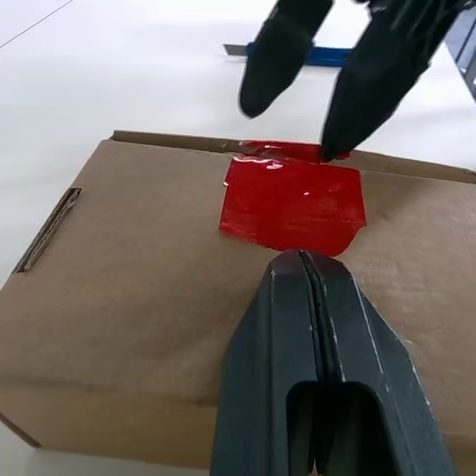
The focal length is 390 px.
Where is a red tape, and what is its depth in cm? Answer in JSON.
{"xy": [285, 203], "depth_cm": 11.8}
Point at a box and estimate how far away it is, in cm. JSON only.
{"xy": [95, 352], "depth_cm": 8.3}
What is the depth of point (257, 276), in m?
0.10
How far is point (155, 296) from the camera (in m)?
0.09
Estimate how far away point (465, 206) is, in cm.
12.5
